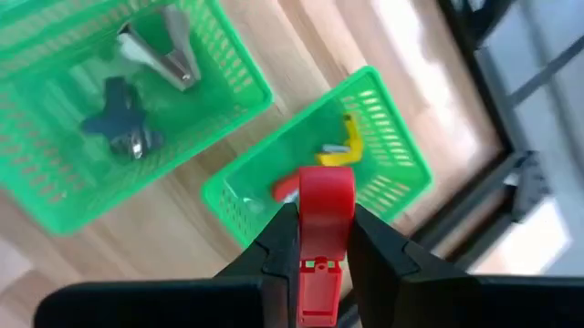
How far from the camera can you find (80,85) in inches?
8.08

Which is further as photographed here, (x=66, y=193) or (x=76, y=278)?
(x=76, y=278)

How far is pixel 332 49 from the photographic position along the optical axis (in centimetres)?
26.7

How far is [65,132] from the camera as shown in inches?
8.13

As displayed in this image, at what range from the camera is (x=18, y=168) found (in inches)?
6.61

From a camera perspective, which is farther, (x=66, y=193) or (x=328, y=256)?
(x=66, y=193)

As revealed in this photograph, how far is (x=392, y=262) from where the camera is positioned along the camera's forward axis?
0.208ft

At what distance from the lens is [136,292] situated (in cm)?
3.5

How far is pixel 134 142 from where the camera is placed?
21.8 centimetres

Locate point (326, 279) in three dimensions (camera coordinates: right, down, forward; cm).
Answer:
(1.0, 4.2, 10.6)

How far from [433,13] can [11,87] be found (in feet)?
1.17

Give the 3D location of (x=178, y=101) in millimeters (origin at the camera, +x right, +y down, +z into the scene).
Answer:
(-93, -49, 228)

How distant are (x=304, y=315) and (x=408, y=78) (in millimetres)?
259

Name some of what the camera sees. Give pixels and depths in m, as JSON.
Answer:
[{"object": "small red stapler", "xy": [325, 209], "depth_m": 0.091}, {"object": "larger green bin", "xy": [228, 77], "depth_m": 0.232}, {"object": "smaller green bin", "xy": [393, 145], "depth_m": 0.256}]

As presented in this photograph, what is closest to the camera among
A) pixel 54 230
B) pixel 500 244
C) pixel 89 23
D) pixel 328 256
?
pixel 328 256

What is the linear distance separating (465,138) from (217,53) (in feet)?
0.93

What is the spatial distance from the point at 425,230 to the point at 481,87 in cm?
16.9

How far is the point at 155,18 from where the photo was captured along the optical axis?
0.674ft
